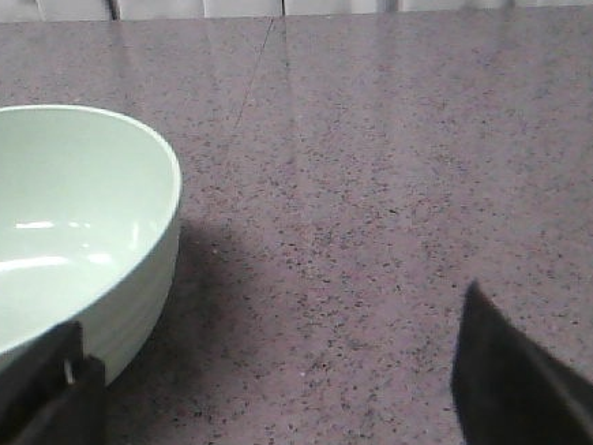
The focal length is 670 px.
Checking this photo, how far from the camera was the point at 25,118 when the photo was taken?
37.1 cm

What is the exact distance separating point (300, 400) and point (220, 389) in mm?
40

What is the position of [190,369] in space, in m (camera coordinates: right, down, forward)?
(-0.054, 0.073, 0.341)

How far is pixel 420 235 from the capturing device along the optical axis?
1.365 feet

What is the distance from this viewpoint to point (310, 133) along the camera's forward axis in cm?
52.2

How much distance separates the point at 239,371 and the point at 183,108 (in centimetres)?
29.6

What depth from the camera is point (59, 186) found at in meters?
0.385

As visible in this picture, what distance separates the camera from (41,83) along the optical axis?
24.60 inches

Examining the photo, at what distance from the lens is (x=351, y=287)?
382 millimetres

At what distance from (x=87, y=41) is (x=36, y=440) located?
0.681m

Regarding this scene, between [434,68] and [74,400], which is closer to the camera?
[74,400]

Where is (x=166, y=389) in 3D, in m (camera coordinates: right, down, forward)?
(-0.063, 0.081, 0.332)

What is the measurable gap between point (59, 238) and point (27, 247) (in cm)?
1.9

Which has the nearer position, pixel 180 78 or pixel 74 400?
pixel 74 400

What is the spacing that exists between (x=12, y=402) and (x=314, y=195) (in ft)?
1.230

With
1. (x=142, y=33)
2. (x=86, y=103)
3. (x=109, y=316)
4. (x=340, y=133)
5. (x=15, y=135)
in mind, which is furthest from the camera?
(x=142, y=33)

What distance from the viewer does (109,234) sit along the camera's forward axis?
1.250 ft

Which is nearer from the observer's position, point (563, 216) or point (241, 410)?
point (241, 410)

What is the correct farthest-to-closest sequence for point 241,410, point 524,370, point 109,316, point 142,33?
point 142,33 > point 241,410 > point 109,316 > point 524,370

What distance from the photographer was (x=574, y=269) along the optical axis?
0.385m

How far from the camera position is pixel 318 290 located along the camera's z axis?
0.381 metres

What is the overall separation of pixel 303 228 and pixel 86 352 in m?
0.323

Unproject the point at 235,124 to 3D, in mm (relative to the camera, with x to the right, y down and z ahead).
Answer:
(-50, -79, 540)
